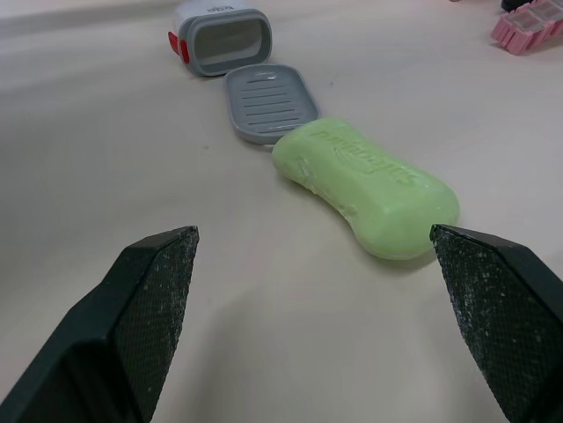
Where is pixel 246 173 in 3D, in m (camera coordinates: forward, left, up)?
(0.185, 0.019, 0.021)

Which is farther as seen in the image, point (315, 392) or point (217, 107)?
point (217, 107)

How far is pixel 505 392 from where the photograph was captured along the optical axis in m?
0.070

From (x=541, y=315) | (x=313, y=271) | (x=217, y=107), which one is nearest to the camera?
(x=541, y=315)

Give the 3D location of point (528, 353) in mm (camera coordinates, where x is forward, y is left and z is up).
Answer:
(64, -46, -27)

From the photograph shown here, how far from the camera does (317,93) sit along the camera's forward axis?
0.798ft

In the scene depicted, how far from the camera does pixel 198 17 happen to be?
232mm

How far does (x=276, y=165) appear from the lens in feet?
0.565

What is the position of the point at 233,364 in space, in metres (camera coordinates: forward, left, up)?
(0.111, 0.016, -0.049)

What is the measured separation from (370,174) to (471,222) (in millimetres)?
57

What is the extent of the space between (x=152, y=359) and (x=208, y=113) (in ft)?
0.617

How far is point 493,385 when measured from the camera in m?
0.074

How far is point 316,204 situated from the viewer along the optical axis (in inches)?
6.63

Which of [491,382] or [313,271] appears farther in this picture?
[313,271]

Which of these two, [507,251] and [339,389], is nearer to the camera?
[507,251]

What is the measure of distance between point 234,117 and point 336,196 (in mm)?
99

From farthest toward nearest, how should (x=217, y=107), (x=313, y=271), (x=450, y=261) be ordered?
1. (x=217, y=107)
2. (x=313, y=271)
3. (x=450, y=261)

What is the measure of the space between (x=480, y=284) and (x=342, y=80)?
8.38 inches

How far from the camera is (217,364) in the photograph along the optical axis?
0.110 meters

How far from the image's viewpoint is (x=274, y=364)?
0.112 m

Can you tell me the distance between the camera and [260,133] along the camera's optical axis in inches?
7.84

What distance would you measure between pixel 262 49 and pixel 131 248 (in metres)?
0.240

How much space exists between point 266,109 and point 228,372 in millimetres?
163
